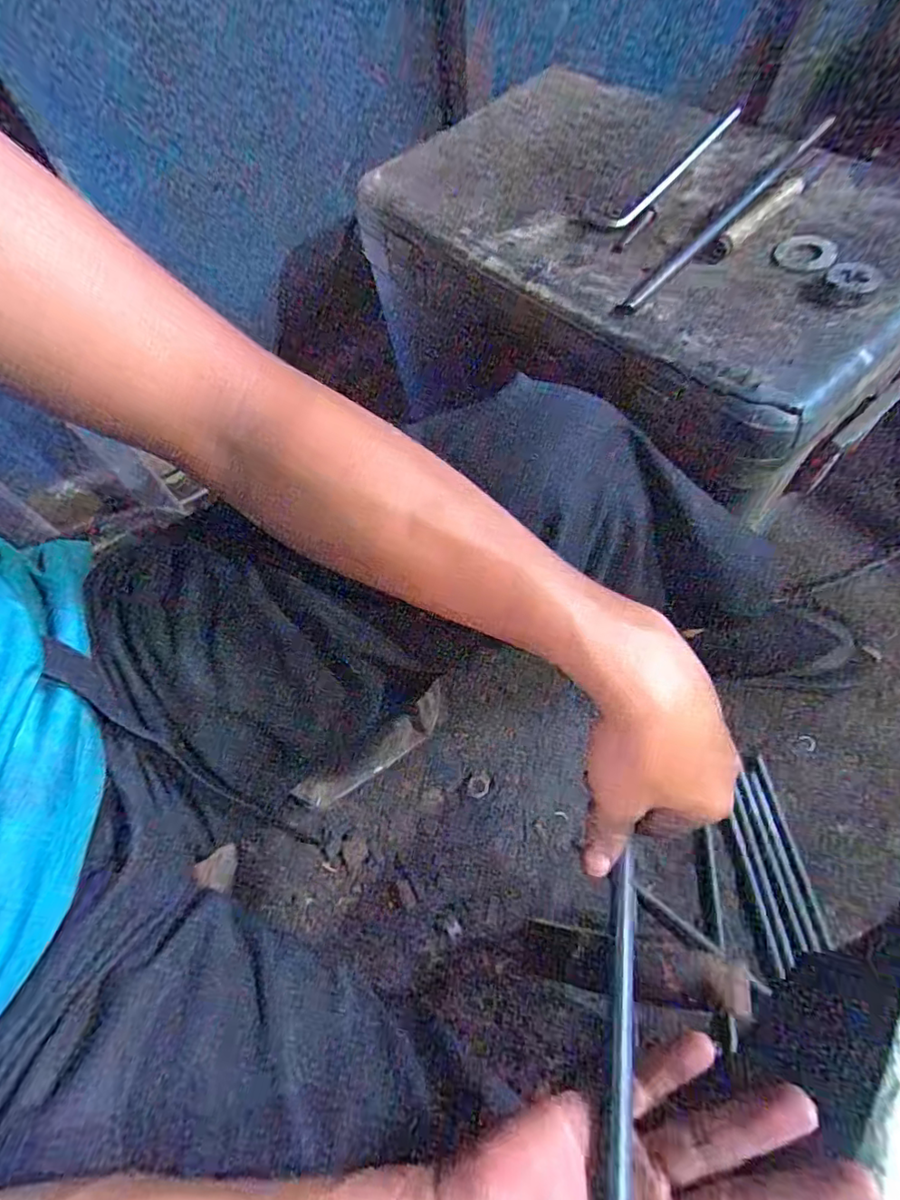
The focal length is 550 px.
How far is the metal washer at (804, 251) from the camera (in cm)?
43.2
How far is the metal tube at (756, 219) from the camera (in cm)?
44.5
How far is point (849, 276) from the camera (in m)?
0.403
